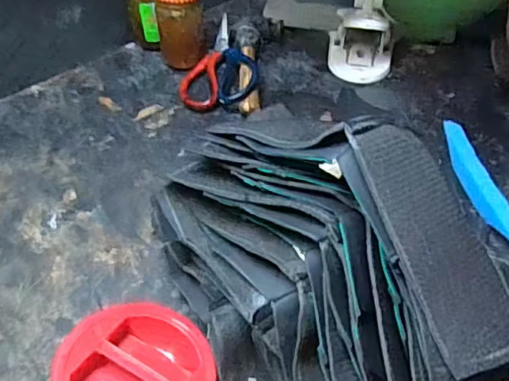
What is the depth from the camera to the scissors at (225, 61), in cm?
71.4
